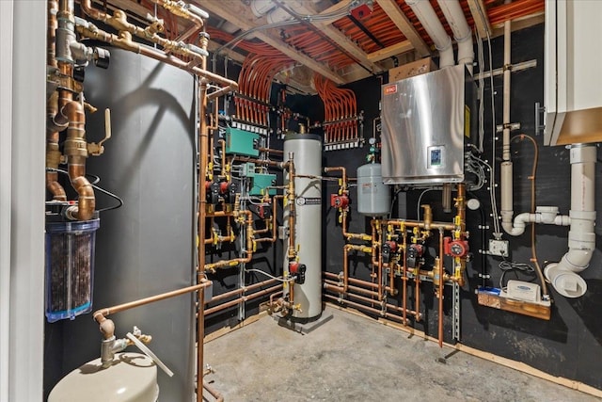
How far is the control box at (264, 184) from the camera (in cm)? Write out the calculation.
Edges: (248, 191), (276, 191)
Real span ≈ 29.0 cm
Span in the image = 276 - 248 = 28 px
Focal length ≈ 270 px
Distance from the camera = focal length · real span / span in the image = 270 · 29.0 / 28 = 279.6 cm
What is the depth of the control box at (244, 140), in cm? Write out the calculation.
Edges: (225, 138), (259, 138)
Real span ≈ 34.2 cm
Span in the image = 259 - 225 = 34 px
Distance from the camera = focal length · real span / span in the image = 270 · 34.2 / 34 = 271.6 cm
